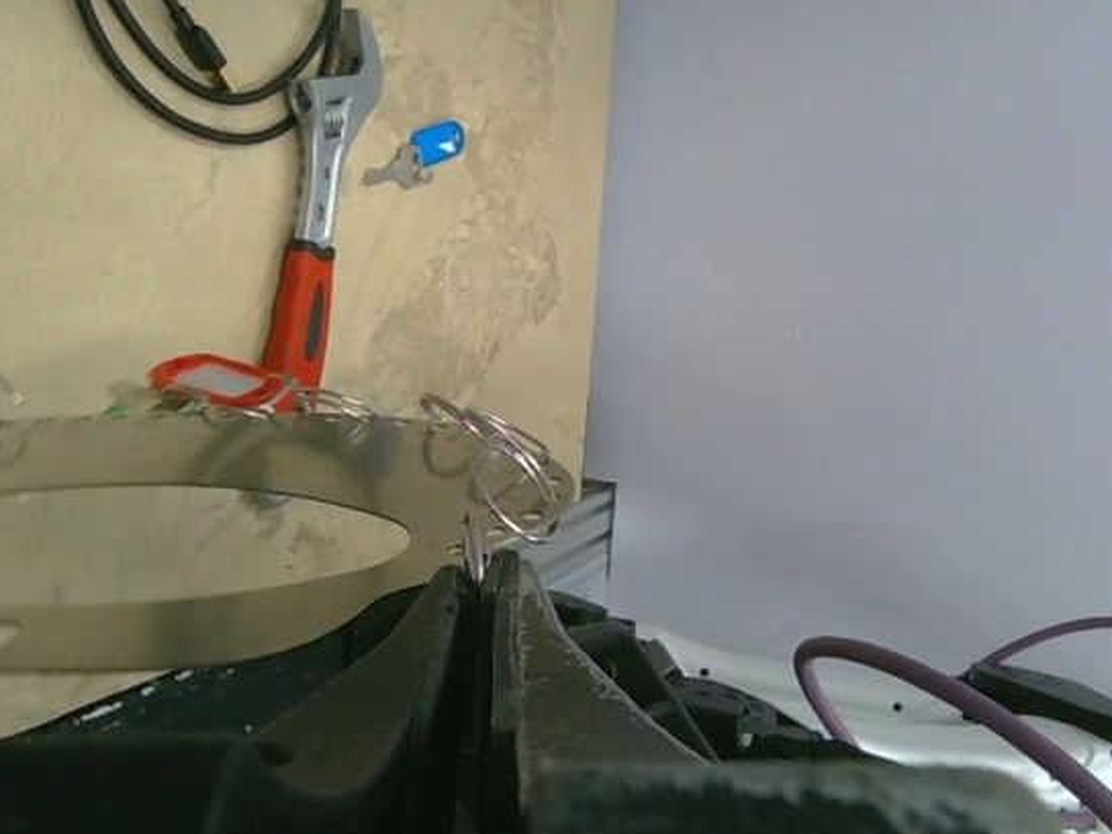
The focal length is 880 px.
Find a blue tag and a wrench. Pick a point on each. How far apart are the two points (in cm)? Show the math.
Blue tag: pixel (440, 140), depth ≈ 54.3 cm
Wrench: pixel (332, 101), depth ≈ 43.8 cm
Offset in the image plane ≈ 4.5 cm
Depth offset = 54.3 - 43.8 = 10.5 cm
Distance = √(offset in the image plane² + depth offset²) = √(4.5² + 10.5²) = 11.4 cm
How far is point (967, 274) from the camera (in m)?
0.69
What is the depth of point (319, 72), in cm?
44.9
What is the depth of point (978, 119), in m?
0.68
